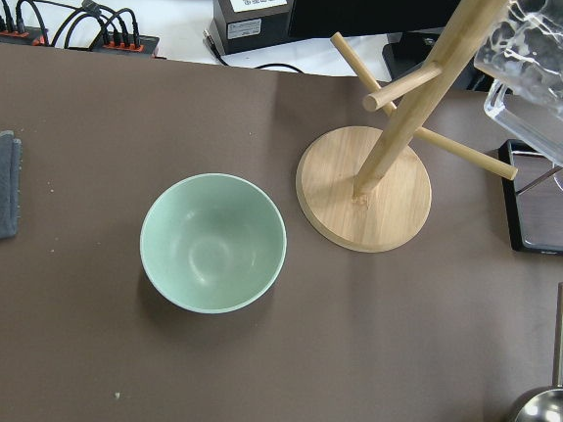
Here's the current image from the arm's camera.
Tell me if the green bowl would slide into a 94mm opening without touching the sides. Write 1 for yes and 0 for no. 0
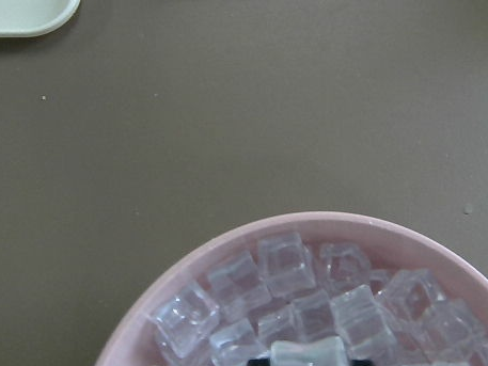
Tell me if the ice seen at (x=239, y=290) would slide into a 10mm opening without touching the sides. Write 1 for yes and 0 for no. 0
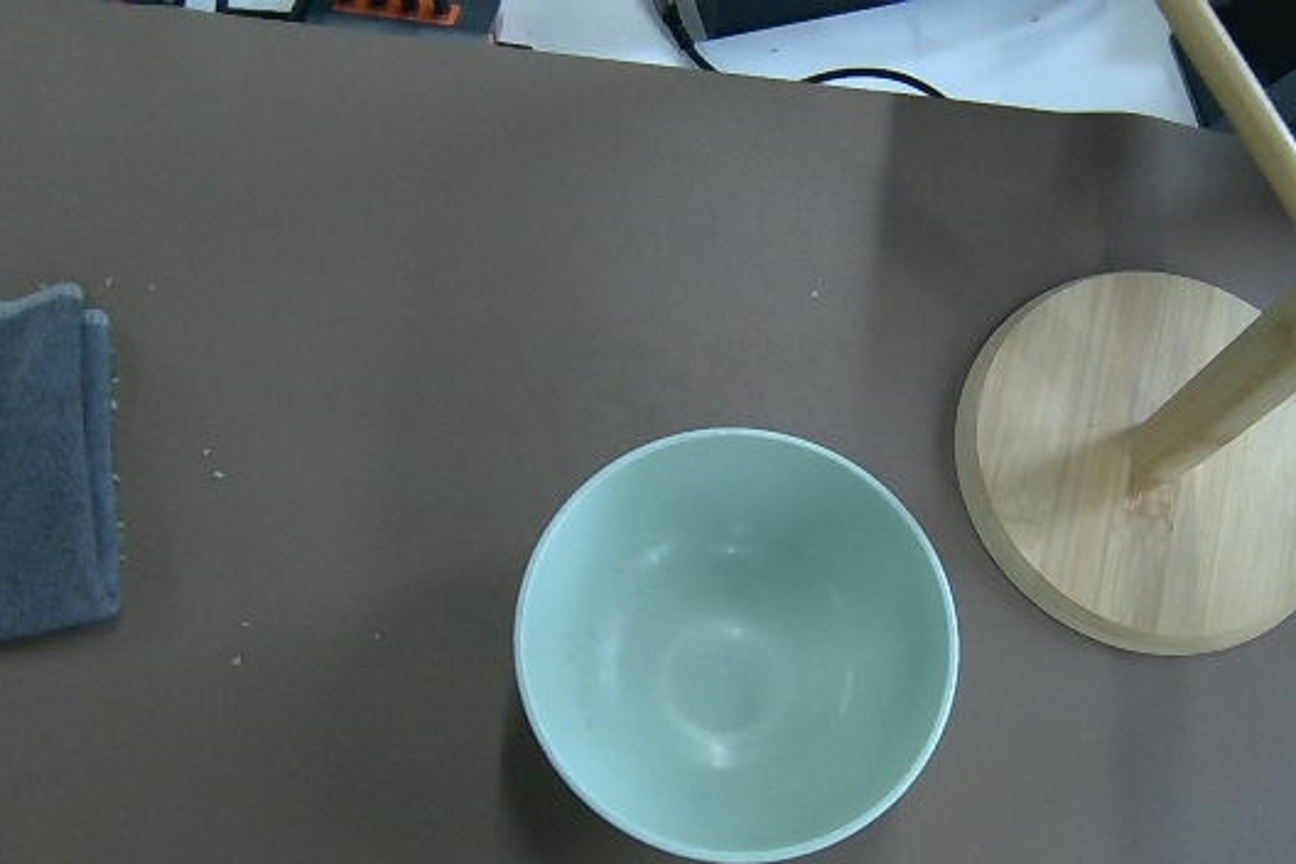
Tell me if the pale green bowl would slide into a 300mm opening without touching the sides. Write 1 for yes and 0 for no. 1
